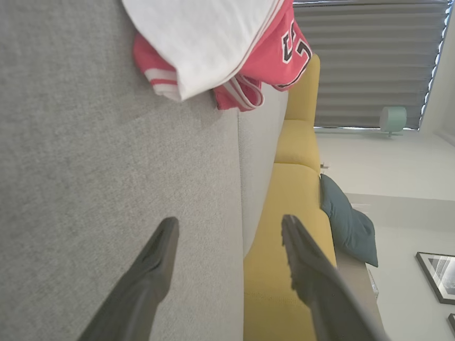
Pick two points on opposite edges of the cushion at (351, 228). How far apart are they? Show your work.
Real size ≈ 46.2 cm
Edges: (335, 182), (363, 261)
Size in pixels = √((363 - 335)² + (261 - 182)²) = 84 px
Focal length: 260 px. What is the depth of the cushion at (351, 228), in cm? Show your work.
Distance = focal length · real size / size in pixels = 260 · 46.2 / 84 = 143.0 cm
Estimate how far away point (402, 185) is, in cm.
209.3
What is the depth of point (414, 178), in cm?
220.3
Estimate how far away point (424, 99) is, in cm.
320.9
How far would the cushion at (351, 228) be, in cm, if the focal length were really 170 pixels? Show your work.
Distance = focal length · real size / size in pixels = 170 · 46.2 / 84 = 93.5 cm
